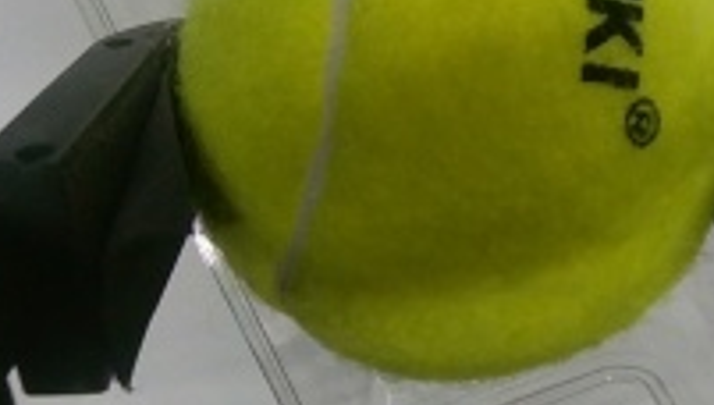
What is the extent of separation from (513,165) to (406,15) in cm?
1.5

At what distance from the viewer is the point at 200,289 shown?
0.228 m

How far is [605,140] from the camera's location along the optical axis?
61 millimetres

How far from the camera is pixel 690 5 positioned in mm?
63

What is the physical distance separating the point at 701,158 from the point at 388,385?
18.7cm

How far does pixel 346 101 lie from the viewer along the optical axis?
0.061 m

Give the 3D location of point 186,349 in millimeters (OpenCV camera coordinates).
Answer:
(-49, 42, 236)

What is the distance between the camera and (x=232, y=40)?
0.068m

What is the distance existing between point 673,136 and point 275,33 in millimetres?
35

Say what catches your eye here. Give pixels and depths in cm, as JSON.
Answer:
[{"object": "tennis ball", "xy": [463, 83], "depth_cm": 5.9}]

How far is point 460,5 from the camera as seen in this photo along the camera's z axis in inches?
2.30

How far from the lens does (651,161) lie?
64 millimetres

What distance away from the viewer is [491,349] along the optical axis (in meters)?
0.075

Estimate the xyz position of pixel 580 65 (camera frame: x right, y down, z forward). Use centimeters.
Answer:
(1.8, -1.1, 5.9)
